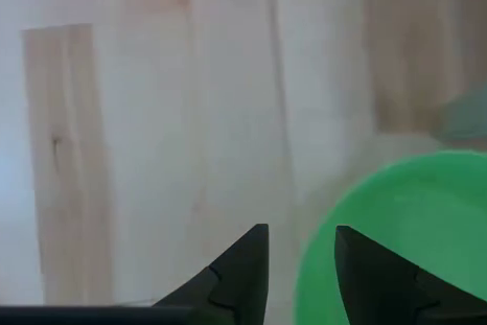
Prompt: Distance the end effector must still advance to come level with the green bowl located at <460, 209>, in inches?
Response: 1.5

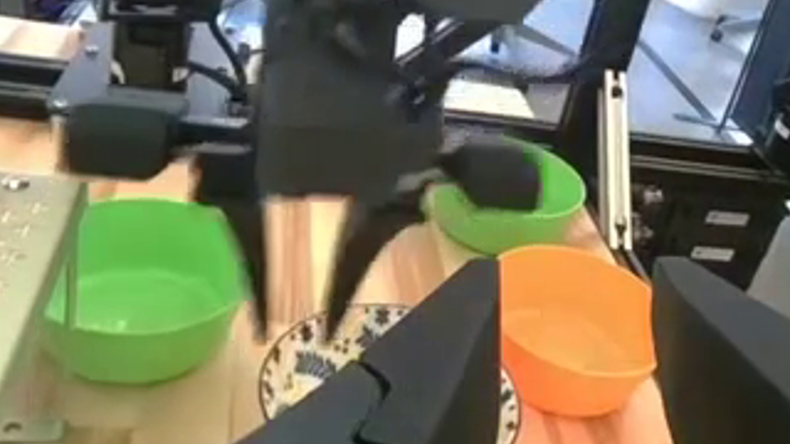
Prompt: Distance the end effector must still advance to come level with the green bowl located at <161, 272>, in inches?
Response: 12.8

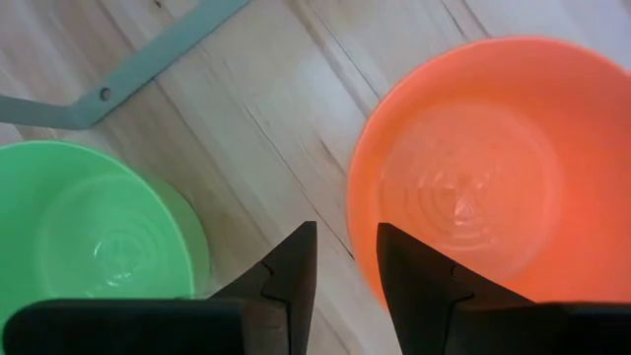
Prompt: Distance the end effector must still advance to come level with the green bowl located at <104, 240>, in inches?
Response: 2.1

